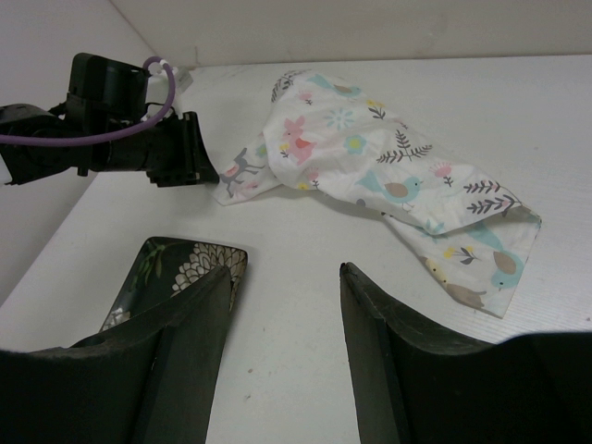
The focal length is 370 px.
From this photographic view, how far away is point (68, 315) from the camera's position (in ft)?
1.857

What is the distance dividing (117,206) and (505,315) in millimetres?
619

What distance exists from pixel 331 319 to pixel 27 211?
61.9 centimetres

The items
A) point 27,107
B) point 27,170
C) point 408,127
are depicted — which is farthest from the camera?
point 408,127

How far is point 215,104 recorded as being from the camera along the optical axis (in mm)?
695

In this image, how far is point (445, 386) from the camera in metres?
0.048

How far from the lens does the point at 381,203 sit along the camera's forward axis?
405 mm

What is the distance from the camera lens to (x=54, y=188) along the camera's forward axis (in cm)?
70.0

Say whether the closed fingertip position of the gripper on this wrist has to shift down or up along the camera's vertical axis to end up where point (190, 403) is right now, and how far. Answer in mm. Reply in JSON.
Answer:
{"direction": "down", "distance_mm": 25}

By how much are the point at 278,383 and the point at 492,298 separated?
9.02 inches

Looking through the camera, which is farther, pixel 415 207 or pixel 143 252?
pixel 143 252

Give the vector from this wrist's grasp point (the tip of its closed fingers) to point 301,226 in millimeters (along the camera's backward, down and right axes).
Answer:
(-322, -17, 9)

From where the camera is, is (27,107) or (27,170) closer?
(27,170)

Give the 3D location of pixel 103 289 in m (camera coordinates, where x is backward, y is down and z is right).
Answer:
(-0.564, 0.100, -0.303)

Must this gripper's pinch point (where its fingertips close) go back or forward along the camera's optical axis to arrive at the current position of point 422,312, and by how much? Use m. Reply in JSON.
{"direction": "forward", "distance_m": 0.213}

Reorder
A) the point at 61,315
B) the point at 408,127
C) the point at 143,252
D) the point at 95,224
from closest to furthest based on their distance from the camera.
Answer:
1. the point at 408,127
2. the point at 143,252
3. the point at 61,315
4. the point at 95,224

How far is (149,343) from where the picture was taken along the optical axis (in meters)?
0.072

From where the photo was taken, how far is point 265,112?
0.617 metres

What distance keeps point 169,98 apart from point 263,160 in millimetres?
177

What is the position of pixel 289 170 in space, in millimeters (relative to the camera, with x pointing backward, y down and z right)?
(-457, -67, -11)

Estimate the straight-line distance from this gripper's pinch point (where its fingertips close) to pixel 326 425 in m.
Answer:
0.263

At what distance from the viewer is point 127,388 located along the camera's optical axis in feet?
0.191

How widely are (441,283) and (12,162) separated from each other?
0.413 metres

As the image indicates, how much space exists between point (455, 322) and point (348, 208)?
0.594 feet

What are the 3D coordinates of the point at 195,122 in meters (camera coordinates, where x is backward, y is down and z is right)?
(-0.482, -0.135, -0.135)

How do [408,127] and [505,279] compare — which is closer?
[505,279]

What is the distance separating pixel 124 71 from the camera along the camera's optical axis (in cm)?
36.3
